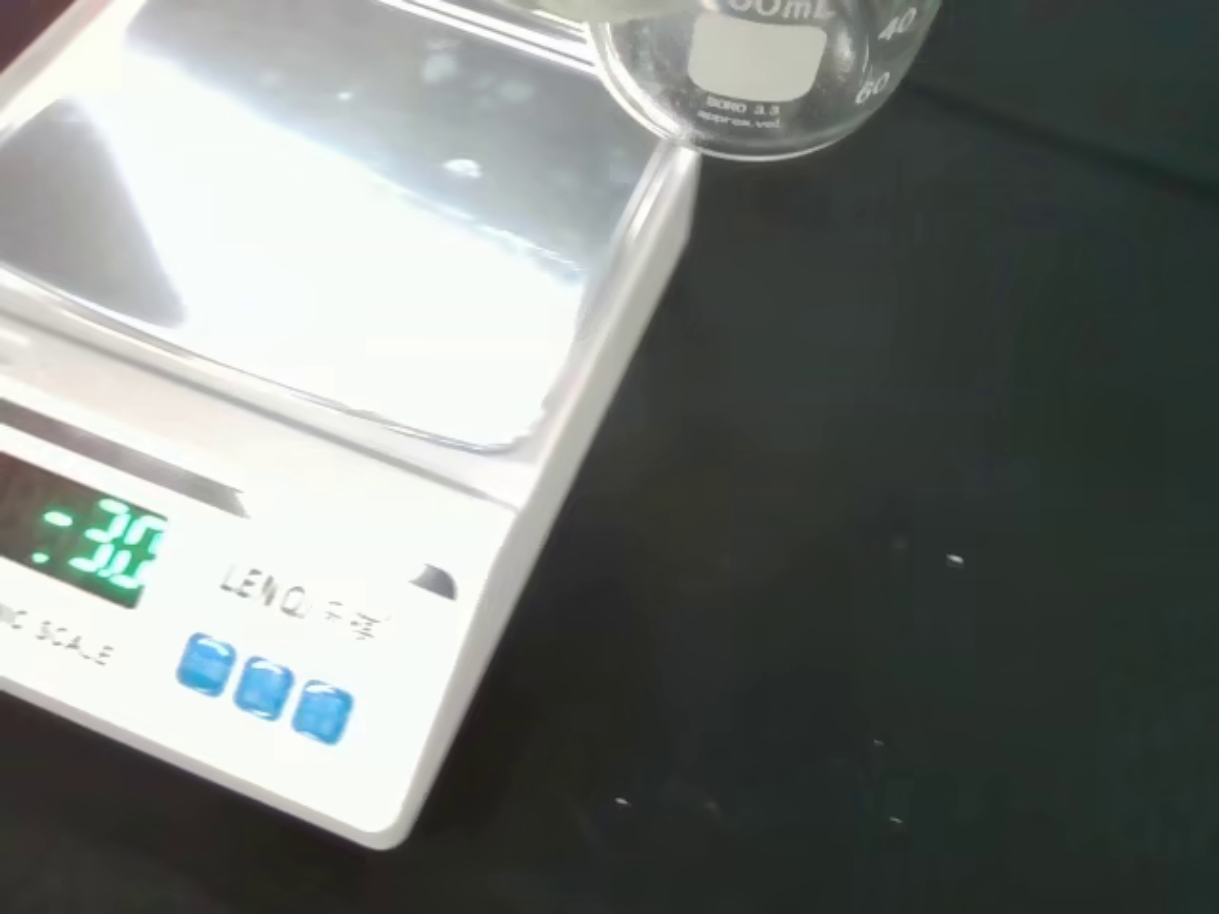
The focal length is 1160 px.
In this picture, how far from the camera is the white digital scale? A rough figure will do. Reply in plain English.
The camera is 31 centimeters from the white digital scale.
